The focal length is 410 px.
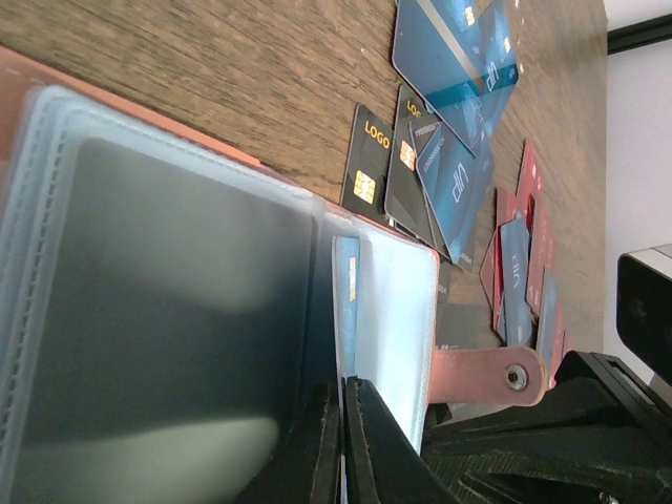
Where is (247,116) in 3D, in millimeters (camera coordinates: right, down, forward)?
(-23, -34, 101)

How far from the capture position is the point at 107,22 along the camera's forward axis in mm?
75

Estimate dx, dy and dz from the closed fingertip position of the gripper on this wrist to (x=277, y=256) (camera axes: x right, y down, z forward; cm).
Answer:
(-1.6, -3.4, 0.7)

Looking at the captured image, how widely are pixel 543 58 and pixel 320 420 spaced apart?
37.6cm

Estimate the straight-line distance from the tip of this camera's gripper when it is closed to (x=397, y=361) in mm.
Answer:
40

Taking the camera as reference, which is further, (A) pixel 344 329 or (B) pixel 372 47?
(B) pixel 372 47

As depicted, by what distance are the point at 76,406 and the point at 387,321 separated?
0.08m

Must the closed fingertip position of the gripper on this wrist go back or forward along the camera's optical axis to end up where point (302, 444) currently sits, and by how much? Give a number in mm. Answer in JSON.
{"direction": "back", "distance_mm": 32}

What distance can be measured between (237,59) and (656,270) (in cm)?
15.1

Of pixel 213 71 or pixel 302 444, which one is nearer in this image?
pixel 302 444

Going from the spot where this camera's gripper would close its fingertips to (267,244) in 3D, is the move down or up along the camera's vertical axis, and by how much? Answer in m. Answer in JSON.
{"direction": "up", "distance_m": 0.037}

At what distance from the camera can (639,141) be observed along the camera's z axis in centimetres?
69.4

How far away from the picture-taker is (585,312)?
0.50 meters

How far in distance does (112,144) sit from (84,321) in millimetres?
31

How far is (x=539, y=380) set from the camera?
138mm

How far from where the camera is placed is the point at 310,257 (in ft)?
0.36

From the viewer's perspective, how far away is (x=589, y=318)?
0.52m

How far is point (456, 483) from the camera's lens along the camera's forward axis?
0.15m

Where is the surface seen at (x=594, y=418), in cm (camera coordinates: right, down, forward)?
(9.9, 6.3, 15.7)

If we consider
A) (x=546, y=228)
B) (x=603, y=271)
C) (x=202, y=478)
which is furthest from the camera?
(x=603, y=271)

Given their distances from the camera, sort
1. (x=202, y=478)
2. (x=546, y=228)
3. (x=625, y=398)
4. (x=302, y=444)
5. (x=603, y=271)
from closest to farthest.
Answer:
1. (x=302, y=444)
2. (x=202, y=478)
3. (x=625, y=398)
4. (x=546, y=228)
5. (x=603, y=271)

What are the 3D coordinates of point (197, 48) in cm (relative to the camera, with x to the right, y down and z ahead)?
(-3.1, -4.6, 9.0)

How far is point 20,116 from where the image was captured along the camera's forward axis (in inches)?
2.46

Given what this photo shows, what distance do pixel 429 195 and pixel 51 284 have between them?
13.7 cm

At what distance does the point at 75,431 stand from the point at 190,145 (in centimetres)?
5.7

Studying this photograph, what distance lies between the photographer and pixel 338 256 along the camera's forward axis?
106 millimetres

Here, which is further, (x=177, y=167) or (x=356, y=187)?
(x=356, y=187)
